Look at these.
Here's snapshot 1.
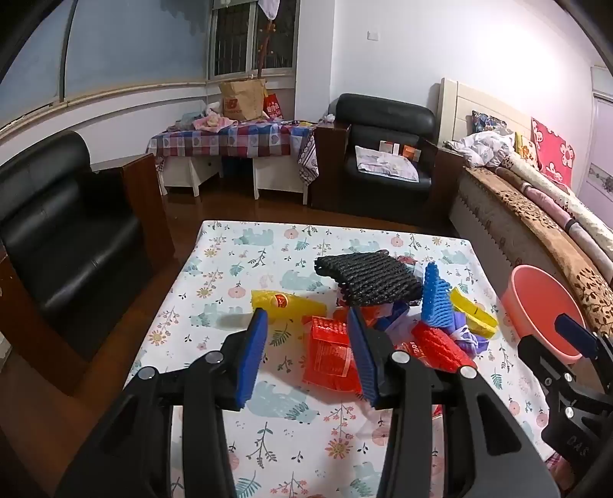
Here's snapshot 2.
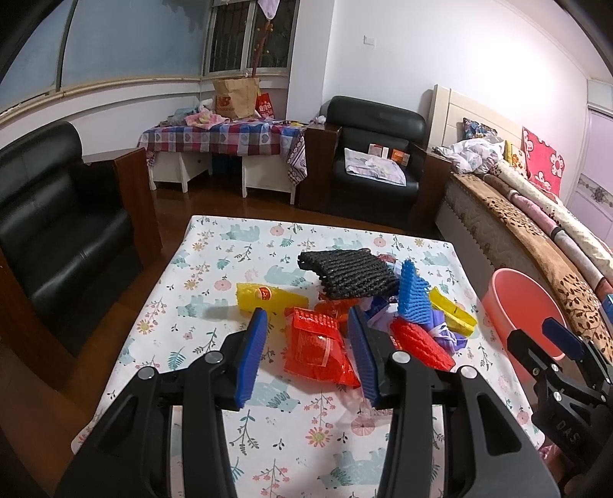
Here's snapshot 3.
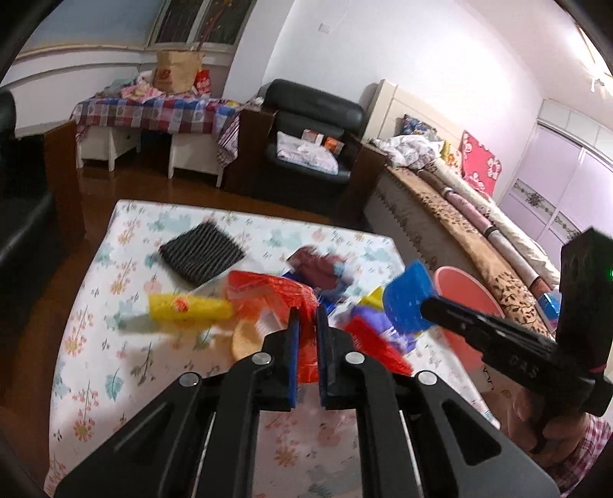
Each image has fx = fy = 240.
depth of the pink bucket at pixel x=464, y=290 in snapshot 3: 0.44 m
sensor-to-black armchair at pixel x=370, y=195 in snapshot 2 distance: 1.33 m
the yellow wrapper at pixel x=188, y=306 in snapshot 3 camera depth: 0.18 m
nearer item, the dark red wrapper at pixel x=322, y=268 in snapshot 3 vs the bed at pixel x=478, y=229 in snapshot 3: the dark red wrapper
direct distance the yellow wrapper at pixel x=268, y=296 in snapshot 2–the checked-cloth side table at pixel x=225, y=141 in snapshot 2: 1.42 m
